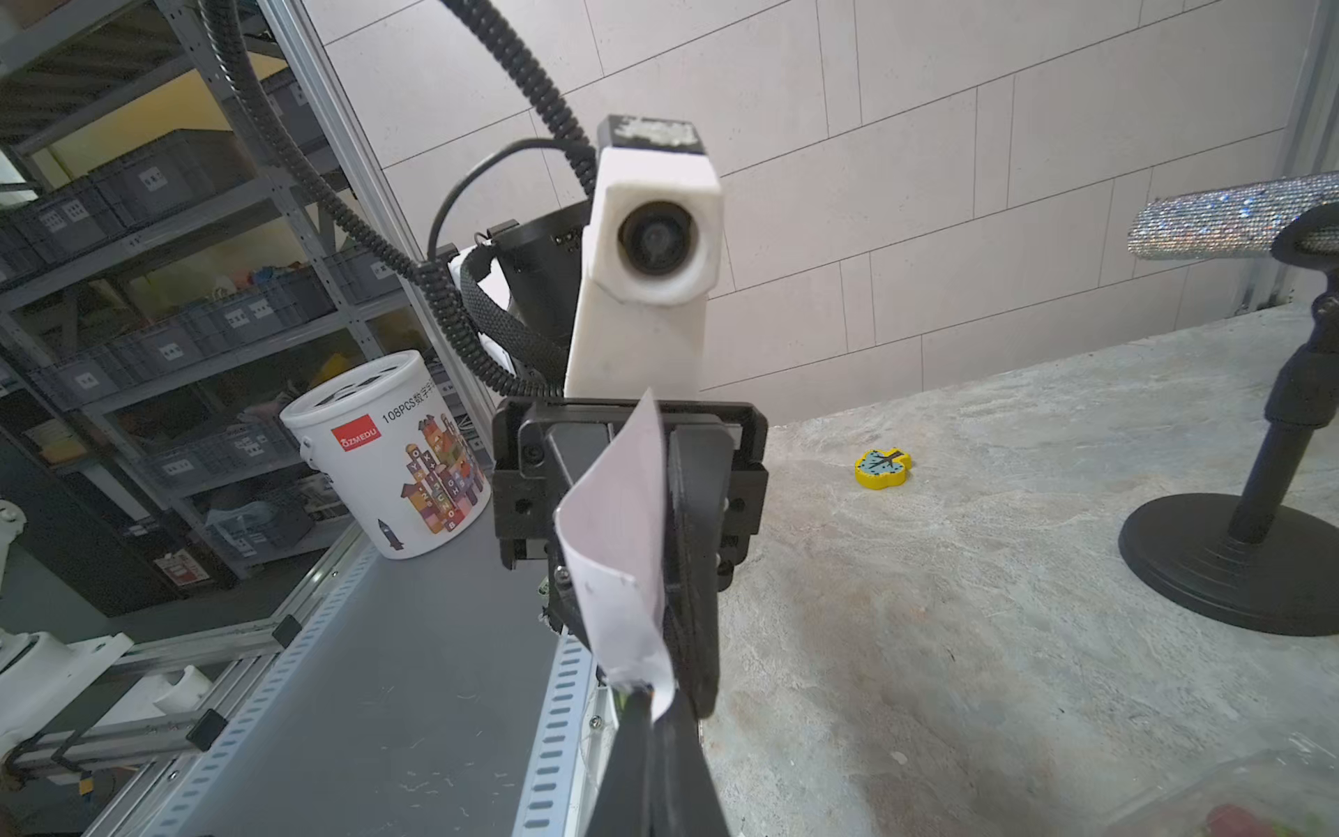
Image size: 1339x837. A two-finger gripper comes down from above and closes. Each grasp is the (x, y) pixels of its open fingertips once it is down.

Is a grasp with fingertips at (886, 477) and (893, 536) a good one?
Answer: No

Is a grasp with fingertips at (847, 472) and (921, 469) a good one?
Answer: Yes

